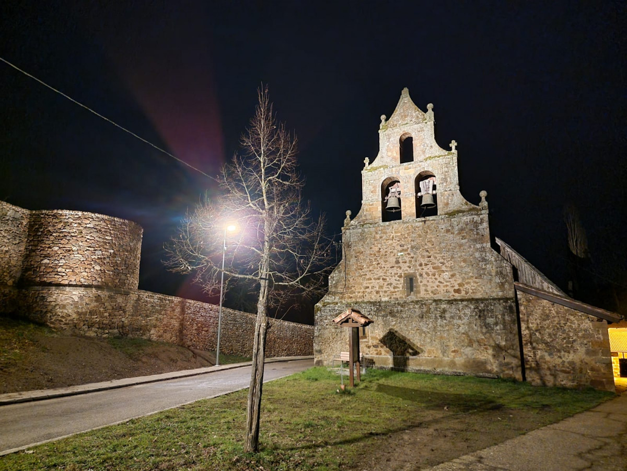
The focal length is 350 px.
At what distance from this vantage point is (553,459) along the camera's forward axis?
5293 mm

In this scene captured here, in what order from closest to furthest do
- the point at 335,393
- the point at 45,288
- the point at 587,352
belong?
the point at 335,393
the point at 587,352
the point at 45,288

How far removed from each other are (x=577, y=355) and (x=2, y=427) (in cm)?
1566

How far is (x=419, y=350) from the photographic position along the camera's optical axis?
46.0 ft

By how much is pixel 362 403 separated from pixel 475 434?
293 centimetres

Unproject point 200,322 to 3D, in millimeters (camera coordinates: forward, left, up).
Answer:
(20641, 6637, -5128)

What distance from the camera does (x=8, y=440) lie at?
581 centimetres

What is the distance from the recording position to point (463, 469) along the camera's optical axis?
4.83 m

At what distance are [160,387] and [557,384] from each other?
13.4 metres

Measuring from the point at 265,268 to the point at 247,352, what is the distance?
19.5 meters

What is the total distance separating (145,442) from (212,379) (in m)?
8.44

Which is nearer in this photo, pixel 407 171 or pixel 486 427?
pixel 486 427

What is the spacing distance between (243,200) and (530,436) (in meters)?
7.08

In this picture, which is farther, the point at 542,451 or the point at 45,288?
the point at 45,288

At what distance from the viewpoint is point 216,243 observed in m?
7.94

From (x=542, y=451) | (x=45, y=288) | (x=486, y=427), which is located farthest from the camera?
(x=45, y=288)

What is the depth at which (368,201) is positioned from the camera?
16578 millimetres

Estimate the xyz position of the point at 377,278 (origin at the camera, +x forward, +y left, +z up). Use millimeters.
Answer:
(15672, -2864, -1929)

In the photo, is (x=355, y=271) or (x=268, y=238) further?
(x=355, y=271)

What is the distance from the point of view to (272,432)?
627 centimetres

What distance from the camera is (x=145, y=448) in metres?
5.27

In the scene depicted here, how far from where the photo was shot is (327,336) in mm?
15688

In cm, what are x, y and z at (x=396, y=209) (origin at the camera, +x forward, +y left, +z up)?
(1602, -381, 121)
